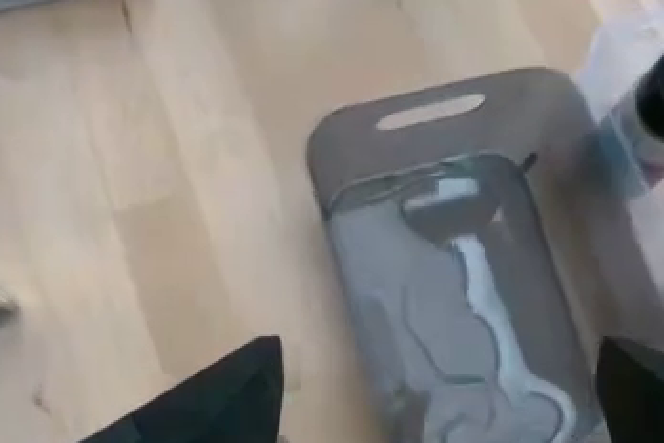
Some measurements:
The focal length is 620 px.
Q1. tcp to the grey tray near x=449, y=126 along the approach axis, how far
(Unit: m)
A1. roughly 0.242 metres

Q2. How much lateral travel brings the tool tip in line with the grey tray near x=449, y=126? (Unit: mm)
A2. 21 millimetres to the right

